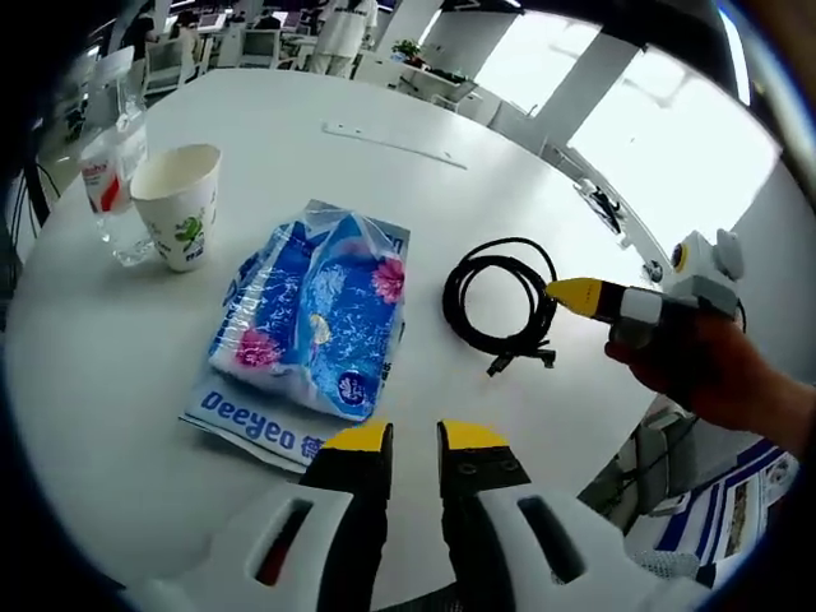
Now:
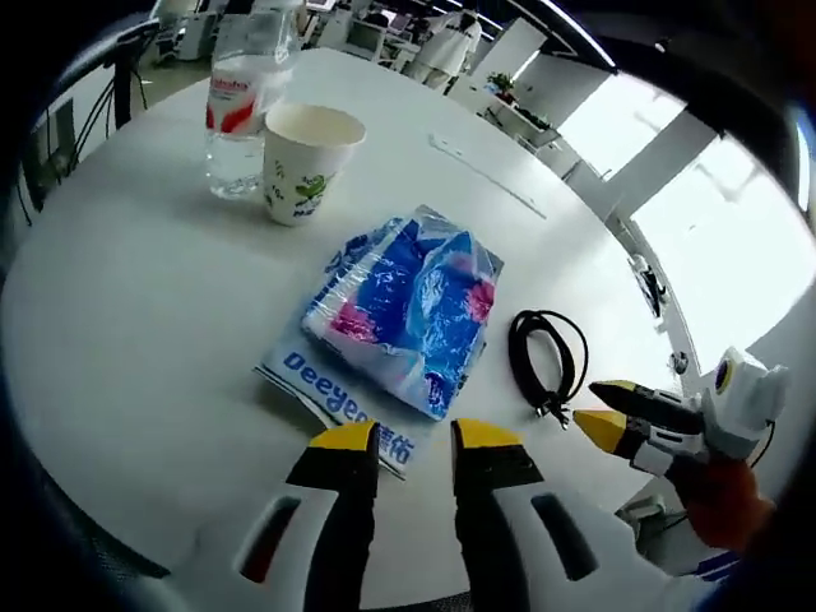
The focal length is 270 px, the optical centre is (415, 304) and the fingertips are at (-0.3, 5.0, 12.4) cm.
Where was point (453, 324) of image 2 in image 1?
[362, 314]
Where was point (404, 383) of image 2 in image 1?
[311, 394]
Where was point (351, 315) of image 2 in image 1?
[252, 340]
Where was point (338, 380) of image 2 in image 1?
[256, 407]
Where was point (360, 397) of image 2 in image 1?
[282, 416]
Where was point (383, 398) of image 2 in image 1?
[305, 411]
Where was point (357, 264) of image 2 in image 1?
[250, 286]
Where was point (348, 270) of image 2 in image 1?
[242, 297]
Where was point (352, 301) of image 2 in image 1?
[251, 325]
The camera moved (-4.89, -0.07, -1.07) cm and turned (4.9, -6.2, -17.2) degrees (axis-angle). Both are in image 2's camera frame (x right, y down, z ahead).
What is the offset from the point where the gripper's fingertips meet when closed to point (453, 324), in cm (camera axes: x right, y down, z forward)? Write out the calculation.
Match in image 1: (362, 314)
Lens distortion: small
Corrected for the turn = (362, 314) rotated by (-4.9, 6.2, 17.2) degrees = (387, 325)
Disparity in x = 387 − 453 = -66 px
Pixels from centre = 387 − 415 = -28 px
Depth = (focal length × move right − pixels from centre × move ahead) / disparity = (270 × (-4.89) − (-28) × (-1.07)) / (-66) = (-1320.3 − 29.96) / (-66) = -1350.26 / (-66) = 20.5 cm
Right of the camera = (x − centre x) × depth / focal length = (453 − 415) × 20.5 / 270 = 2.9 cm
Down from the camera = (y − centre y) × depth / focal length = (324 − 304) × 20.5 / 270 = 1.5 cm
From the fingertips = (right, down, depth) − fingertips = (2.9, 1.5, 20.5) − (-0.3, 5.0, 12.4) = (3.2, -3.5, 8.1) cm
Would the fingertips close on that exact spot? no
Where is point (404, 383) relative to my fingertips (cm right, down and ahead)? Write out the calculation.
Match in image 1: (311, 394)
Lens distortion: too large to triangulate
Depth ≈ 14.2 cm
Right of the camera = (x − centre x) × depth / focal length = (404 − 415) × 14.2 / 270 = -0.6 cm
Down from the camera = (y − centre y) × depth / focal length = (383 − 304) × 14.2 / 270 = 4.2 cm
From the fingertips = (right, down, depth) − fingertips = (-0.6, 4.2, 14.2) − (-0.3, 5.0, 12.4) = (-0.3, -0.8, 1.8) cm
Would the fingertips close on that exact spot? no
